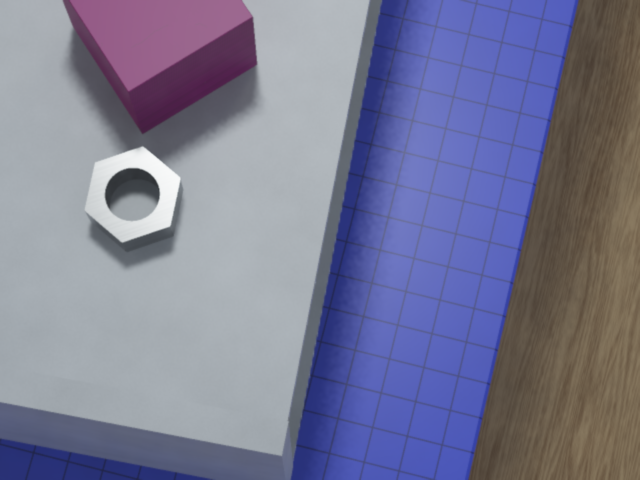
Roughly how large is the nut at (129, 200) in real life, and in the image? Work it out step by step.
Real size ≈ 4.3 cm
Edges: (87, 215), (181, 183)
Size in pixels = √((181 − 87)² + (215 − 183)²) = 99 px
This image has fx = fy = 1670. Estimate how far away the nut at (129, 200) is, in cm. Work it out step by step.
Distance = focal length × real size ÷ size in pixels = 1670 × 4.3 ÷ 99 = 72.5 cm
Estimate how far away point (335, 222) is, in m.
0.96
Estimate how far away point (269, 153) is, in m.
0.77
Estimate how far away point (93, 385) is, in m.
0.74
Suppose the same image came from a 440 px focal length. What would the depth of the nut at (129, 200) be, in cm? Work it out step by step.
Distance = focal length × real size ÷ size in pixels = 440 × 4.3 ÷ 99 = 19.1 cm
